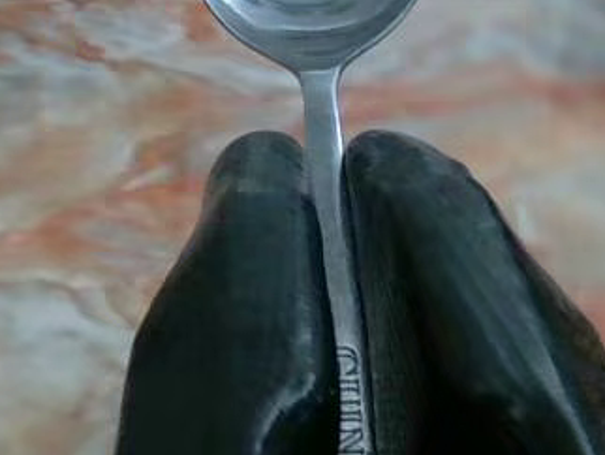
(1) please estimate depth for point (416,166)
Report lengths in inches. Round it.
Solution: 3 in.
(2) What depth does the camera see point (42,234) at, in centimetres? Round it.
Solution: 32 cm.
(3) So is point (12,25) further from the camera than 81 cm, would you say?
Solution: No.
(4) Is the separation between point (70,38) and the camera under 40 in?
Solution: Yes.
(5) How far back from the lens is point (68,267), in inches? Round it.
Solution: 12 in.
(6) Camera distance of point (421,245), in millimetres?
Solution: 72 mm.
